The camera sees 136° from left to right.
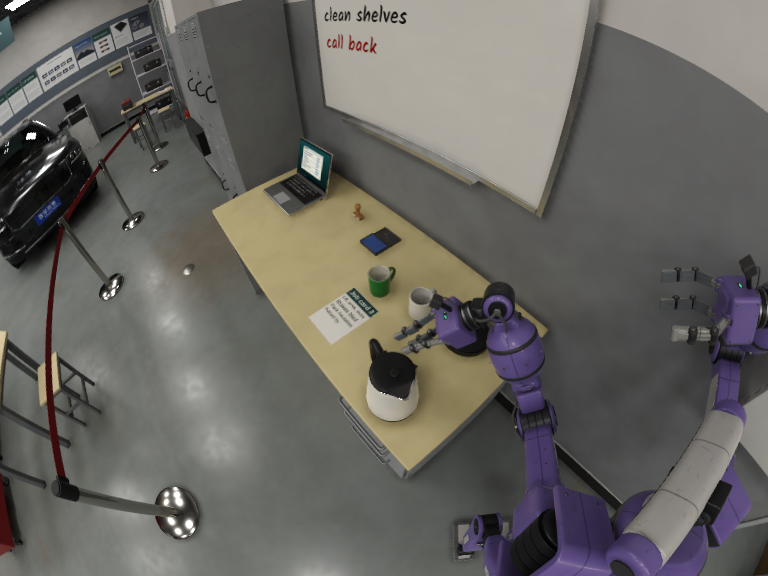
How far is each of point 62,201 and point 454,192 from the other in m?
4.763

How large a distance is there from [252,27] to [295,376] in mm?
1930

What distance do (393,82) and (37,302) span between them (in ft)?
14.101

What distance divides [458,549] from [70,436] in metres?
2.667

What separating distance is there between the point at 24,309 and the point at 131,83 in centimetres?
681.0

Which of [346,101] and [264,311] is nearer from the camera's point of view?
[346,101]

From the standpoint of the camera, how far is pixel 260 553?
115.1 centimetres

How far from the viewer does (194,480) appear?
1.366m

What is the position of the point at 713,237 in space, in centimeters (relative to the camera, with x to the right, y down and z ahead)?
(75.1, -11.5, 45.6)

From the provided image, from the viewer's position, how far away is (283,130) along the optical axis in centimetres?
168.2

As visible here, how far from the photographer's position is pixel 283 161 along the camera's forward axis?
182.1 centimetres

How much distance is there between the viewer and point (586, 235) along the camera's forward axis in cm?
77.7

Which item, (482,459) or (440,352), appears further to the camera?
(482,459)

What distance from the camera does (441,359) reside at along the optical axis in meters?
1.025

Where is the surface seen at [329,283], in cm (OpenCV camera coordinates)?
(-21.0, -1.7, 123.6)

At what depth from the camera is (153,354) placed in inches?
73.31

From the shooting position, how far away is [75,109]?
174.85 inches

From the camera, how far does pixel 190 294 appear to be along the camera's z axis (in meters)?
2.193

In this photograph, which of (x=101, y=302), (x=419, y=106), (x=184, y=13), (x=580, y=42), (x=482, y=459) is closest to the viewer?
(x=580, y=42)

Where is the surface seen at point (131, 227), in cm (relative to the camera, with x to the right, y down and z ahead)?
(-280.0, -67.1, 278.0)

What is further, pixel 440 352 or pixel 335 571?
pixel 335 571

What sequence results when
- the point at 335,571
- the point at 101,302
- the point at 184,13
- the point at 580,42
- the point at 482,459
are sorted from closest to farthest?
the point at 580,42 → the point at 335,571 → the point at 482,459 → the point at 184,13 → the point at 101,302

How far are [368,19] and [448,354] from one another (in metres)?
1.229
